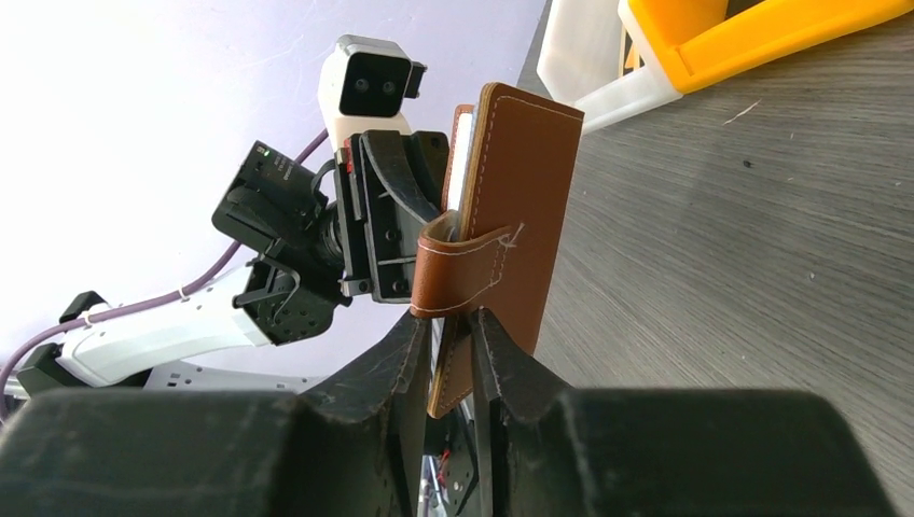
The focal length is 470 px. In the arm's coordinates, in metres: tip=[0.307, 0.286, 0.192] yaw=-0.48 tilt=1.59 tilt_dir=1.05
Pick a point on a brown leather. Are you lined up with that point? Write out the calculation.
Brown leather: pixel (486, 269)
Where the gripper would land, going straight down: (820, 410)
Error right in the image ~ 0.019 m, after correcting for the viewing angle (in raw pixels, the point is left of the landing spot)
Error up in the image ~ 0.005 m
Image right, in the arm's axes = (cos(yaw), sin(yaw)) = (cos(-0.48), sin(-0.48)) = (0.887, -0.462)
Image up, in the arm's axes = (-sin(yaw), cos(yaw)) = (0.462, 0.887)
Move = error right * image right + error up * image up = 0.019 * (0.887, -0.462) + 0.005 * (0.462, 0.887) = (0.019, -0.004) m
Goal = tip + move = (0.307, 0.286) + (0.019, -0.004) = (0.326, 0.282) m
Distance to move = sqrt(0.019**2 + (-0.004)**2) = 0.019 m
Lined up (within 0.02 m)? 0.019 < 0.02, so yes
